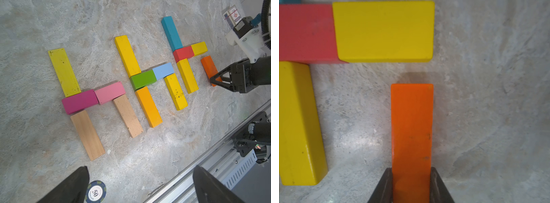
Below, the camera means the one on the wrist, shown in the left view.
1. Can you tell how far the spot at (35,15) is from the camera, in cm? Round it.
24 centimeters.
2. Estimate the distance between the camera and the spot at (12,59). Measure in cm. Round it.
Roughly 21 centimeters from the viewpoint.
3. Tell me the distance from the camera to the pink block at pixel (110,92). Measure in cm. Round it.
25 centimeters or so.
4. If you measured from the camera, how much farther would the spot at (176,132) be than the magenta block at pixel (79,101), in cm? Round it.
The gap is 6 centimeters.
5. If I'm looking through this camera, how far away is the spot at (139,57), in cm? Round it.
Its depth is about 29 centimeters.
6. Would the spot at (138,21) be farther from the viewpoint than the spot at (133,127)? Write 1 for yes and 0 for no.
1
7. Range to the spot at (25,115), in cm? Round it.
21 centimeters from the camera.
